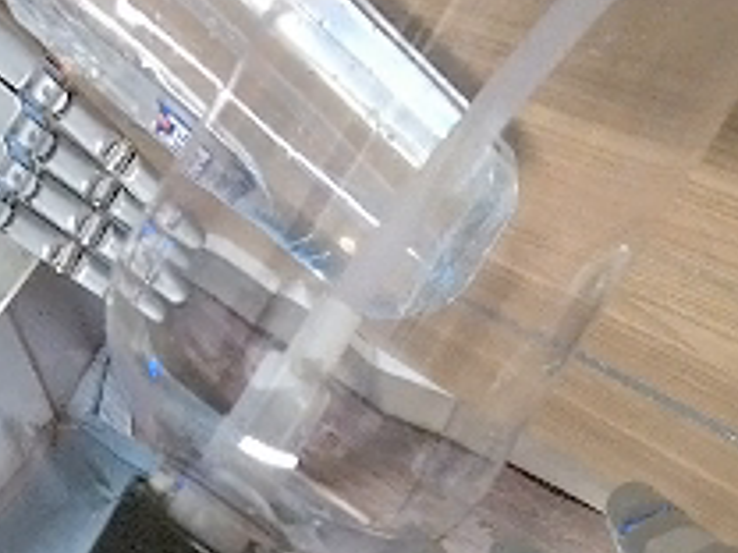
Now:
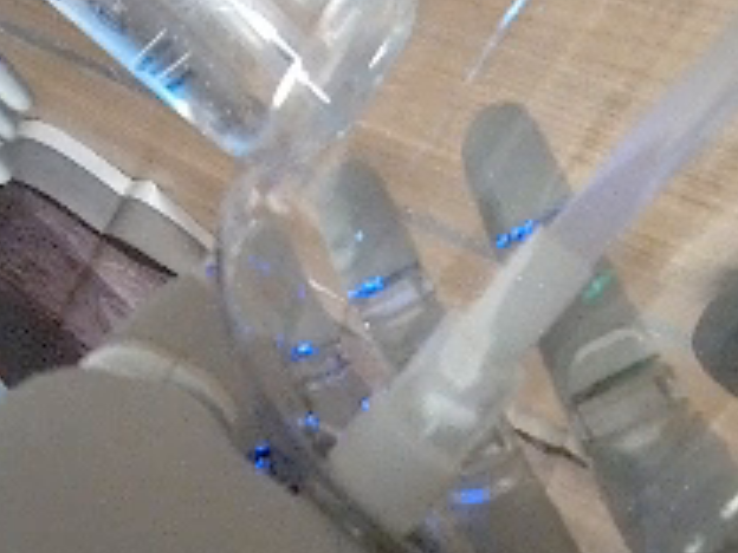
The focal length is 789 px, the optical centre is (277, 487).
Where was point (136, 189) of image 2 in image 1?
[285, 287]
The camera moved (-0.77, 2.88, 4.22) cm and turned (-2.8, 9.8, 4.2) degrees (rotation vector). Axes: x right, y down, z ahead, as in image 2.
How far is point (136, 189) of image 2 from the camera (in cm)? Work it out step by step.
In image 1: (285, 287)
Lens distortion: small, but non-square pixels can throw off triangulation
Depth ≈ 68.3 cm
